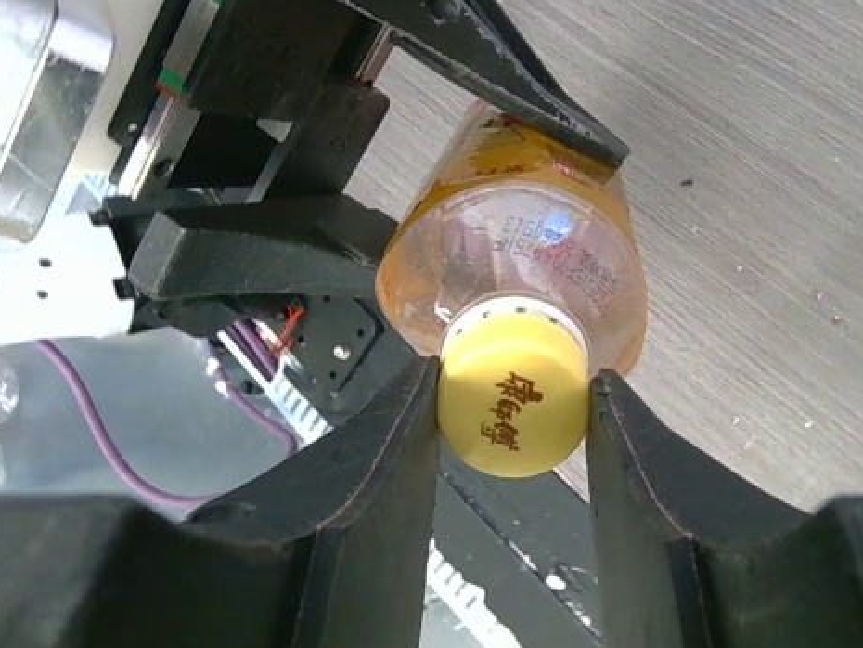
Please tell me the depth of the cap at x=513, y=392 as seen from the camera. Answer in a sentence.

In this image, the depth of the cap at x=513, y=392 is roughly 13.0 cm.

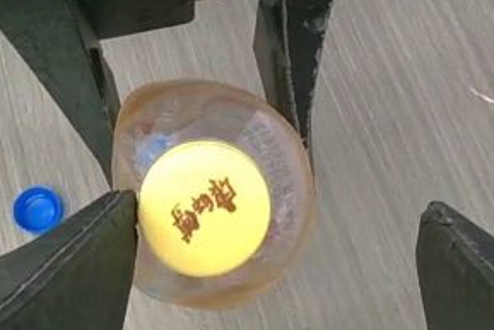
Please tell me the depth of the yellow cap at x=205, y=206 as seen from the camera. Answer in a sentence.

In this image, the depth of the yellow cap at x=205, y=206 is roughly 14.6 cm.

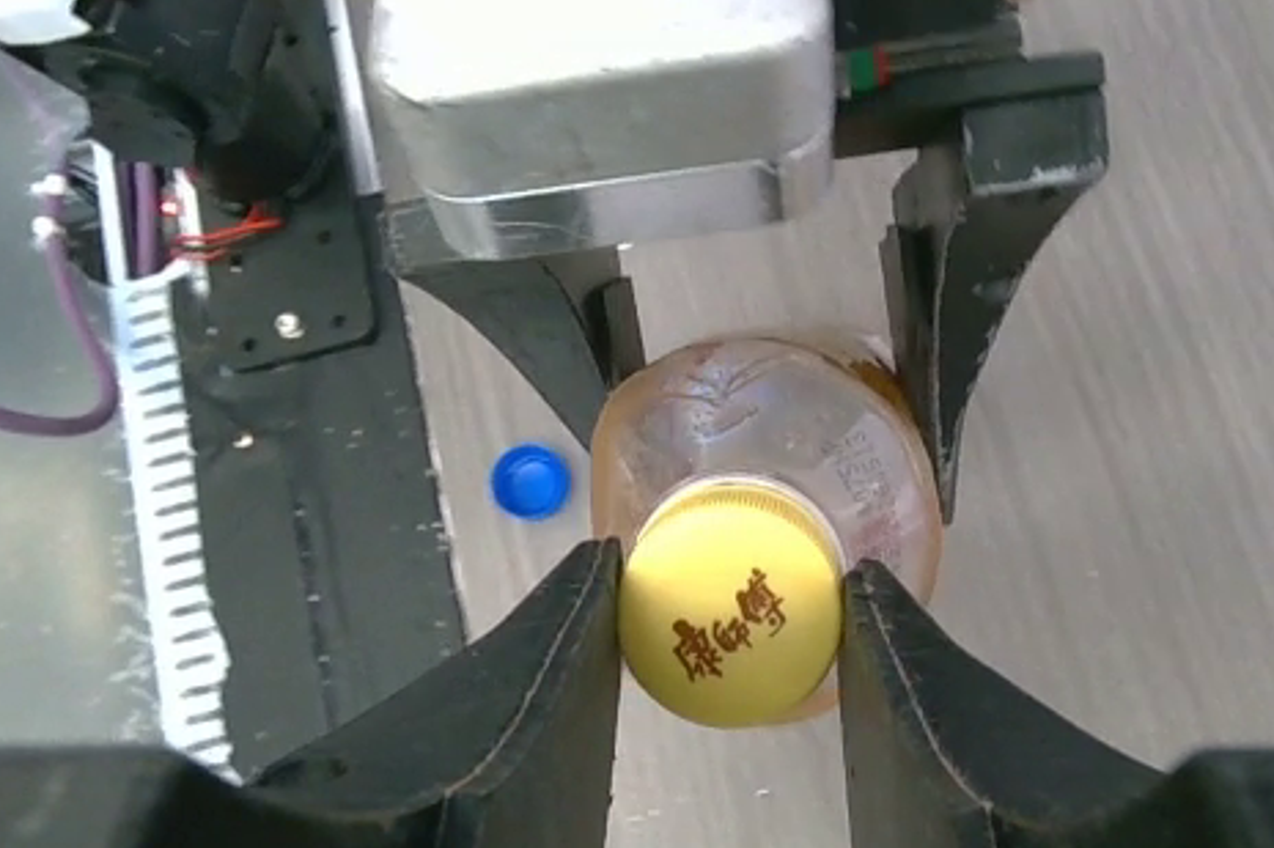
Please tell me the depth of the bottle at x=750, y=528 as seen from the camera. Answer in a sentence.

In this image, the depth of the bottle at x=750, y=528 is roughly 13.4 cm.

